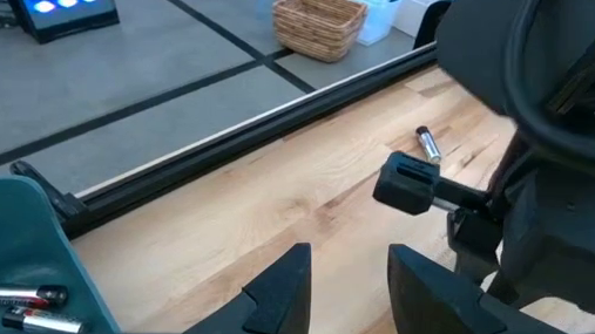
Q1. Give the straight-line distance between the teal bin at column 2, row 245 and the tool tip. (in centimeters) Answer in a sentence.
A1. I estimate 25.6 cm.

Q2. How far does the arm still need to advance before the fingertips are even with the battery at column 28, row 319, in centimeters? Tell me briefly.
A2. The battery at column 28, row 319: 9.9 cm.

Q3. lateral/vertical alignment correction for the battery at column 28, row 319
(in centimeters) Answer in a sentence.
A3. Shift it 19.1 cm left and 9.7 cm down.

